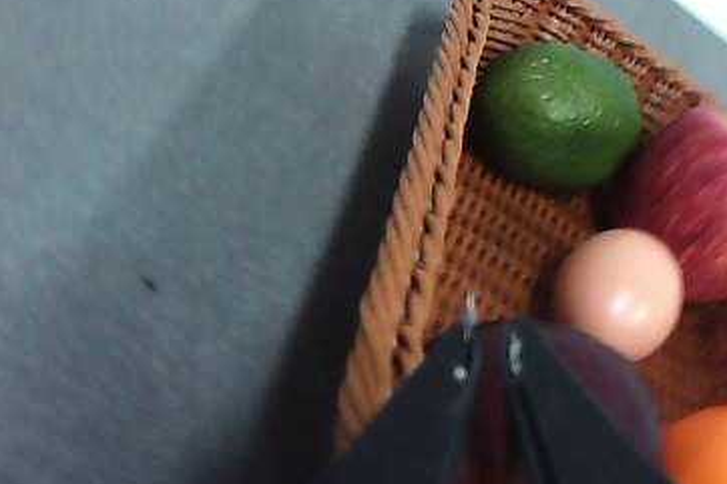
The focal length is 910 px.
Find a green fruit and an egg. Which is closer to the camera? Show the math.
Green fruit: pixel (557, 109), depth ≈ 34.0 cm
Egg: pixel (619, 286), depth ≈ 30.3 cm
Depths: 30.3 < 34.0
Answer: egg
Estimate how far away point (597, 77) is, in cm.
35.5
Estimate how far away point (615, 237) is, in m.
0.323
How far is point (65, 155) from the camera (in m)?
0.256
